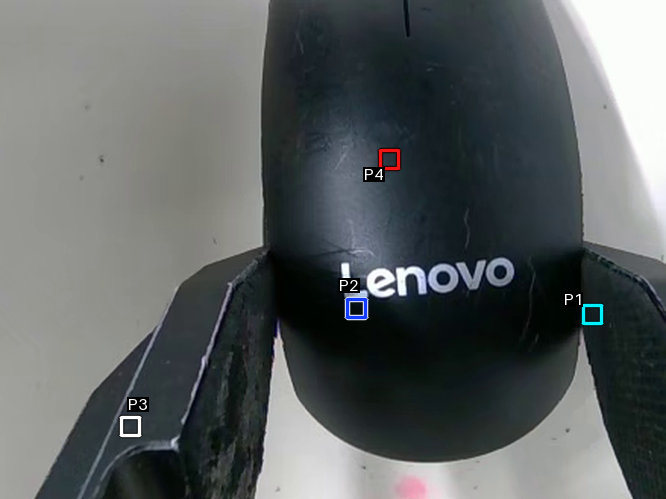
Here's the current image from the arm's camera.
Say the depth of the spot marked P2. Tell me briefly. Approximately 8.6 cm.
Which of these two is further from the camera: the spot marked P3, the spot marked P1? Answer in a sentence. The spot marked P1 is the farther one.
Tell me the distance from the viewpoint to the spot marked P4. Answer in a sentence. I'd estimate 9.0 cm.
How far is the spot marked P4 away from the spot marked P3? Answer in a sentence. That's roughly 5.2 cm.
